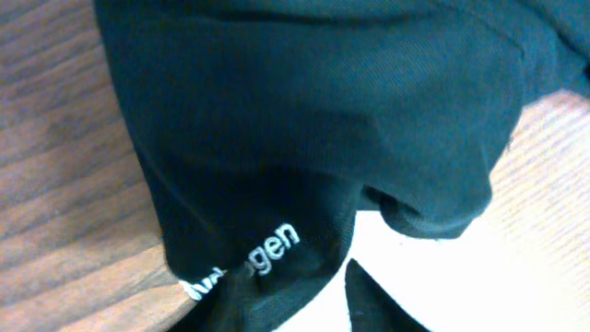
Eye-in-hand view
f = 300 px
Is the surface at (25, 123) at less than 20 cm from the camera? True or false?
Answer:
true
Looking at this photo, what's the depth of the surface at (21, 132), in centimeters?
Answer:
9.9 cm
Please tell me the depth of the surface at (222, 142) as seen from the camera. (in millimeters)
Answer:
98 mm
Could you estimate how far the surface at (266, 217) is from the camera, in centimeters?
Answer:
10.0 cm
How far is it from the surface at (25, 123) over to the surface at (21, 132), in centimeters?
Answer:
0.3 cm
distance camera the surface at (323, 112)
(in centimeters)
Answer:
10.0 cm
